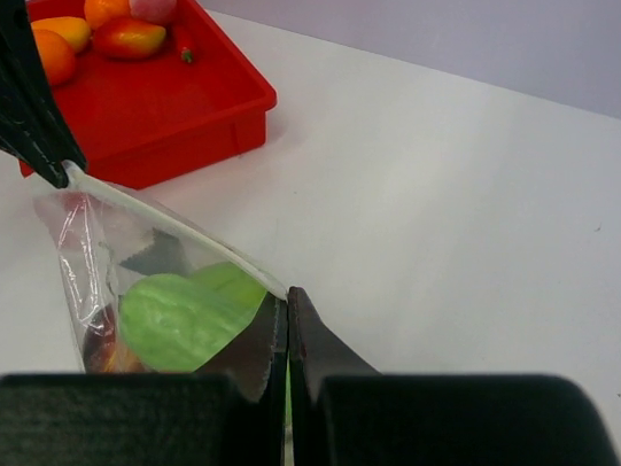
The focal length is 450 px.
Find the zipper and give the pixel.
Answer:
(180, 224)

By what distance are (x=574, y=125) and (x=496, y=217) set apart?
216 millimetres

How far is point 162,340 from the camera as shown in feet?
0.696

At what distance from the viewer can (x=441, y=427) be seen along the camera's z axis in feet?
0.104

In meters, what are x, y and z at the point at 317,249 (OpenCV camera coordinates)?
(0.007, 0.018, 0.484)

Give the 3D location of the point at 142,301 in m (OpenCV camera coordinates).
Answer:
(-0.084, 0.034, 0.221)

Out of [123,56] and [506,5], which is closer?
[506,5]

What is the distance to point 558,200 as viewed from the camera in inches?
20.87

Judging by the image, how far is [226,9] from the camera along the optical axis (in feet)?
2.655

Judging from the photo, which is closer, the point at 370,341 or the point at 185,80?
the point at 370,341

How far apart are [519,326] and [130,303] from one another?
0.358 meters

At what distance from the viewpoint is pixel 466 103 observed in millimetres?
645

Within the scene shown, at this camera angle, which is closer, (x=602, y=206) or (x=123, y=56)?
(x=602, y=206)

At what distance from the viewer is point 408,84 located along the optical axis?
0.674 metres

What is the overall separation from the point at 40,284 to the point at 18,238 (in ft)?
0.252

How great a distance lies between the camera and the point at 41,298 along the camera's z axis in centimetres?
44.2

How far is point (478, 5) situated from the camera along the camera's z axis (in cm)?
60.5

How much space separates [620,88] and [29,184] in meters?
0.761
